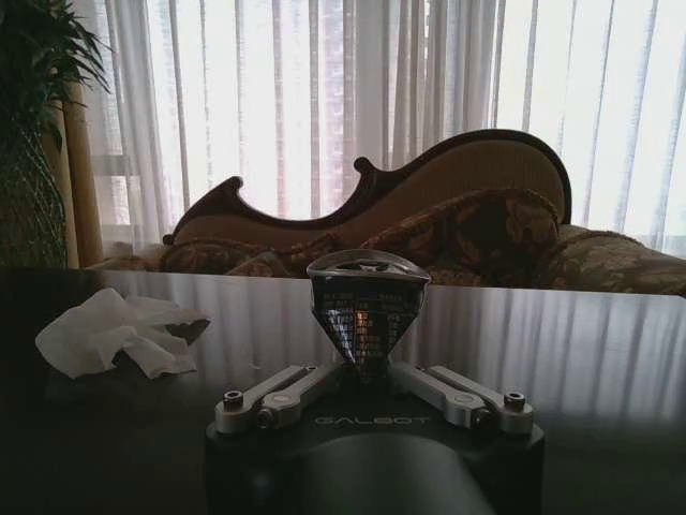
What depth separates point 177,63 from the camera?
2270mm

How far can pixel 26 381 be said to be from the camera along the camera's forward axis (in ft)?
0.91

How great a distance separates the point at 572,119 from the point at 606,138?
18.7 cm

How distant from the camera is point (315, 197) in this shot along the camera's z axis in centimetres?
232.5

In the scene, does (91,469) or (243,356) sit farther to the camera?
(243,356)

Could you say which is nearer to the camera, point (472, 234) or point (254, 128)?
point (472, 234)

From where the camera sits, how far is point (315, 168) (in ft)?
7.51

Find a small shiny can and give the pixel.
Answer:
[367,303]

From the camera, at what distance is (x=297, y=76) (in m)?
2.20

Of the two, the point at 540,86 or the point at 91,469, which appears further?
the point at 540,86

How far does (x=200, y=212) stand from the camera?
1.81m

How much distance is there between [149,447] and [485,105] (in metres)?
2.26

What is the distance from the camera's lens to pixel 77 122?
2.33 m

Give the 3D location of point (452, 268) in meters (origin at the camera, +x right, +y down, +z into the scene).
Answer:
(0.369, 0.029, 1.356)

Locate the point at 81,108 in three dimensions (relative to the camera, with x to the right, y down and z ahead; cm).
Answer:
(-144.4, -84.7, 232.8)

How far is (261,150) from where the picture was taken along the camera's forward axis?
231.1 cm

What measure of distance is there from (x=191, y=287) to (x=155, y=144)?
7.237ft

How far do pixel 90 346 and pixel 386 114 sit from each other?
2.10 m
